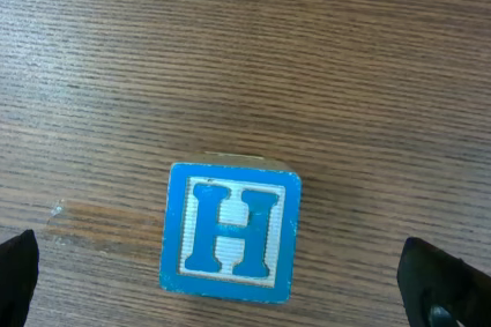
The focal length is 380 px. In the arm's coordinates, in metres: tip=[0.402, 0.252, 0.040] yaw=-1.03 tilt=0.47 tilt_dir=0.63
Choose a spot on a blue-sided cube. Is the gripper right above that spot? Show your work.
Blue-sided cube: pixel (233, 192)
Where the gripper would land: (217, 255)
Error right in the picture ≈ 0.004 m
Error up in the picture ≈ 0.017 m
Picture right, in the arm's axes = (cos(yaw), sin(yaw)) = (cos(-1.03), sin(-1.03)) = (0.515, -0.857)
Picture up, in the arm's axes = (-sin(yaw), cos(yaw)) = (0.857, 0.515)
Move = error right × picture right + error up × picture up = 0.004 × (0.515, -0.857) + 0.017 × (0.857, 0.515) = (0.017, 0.005) m
Target = tip + move = (0.402, 0.252) + (0.017, 0.005) = (0.419, 0.257) m
Distance to move = √(0.017² + 0.005²) = 0.018 m
Lined up (within 0.02 m)? 0.018 < 0.02, so yes
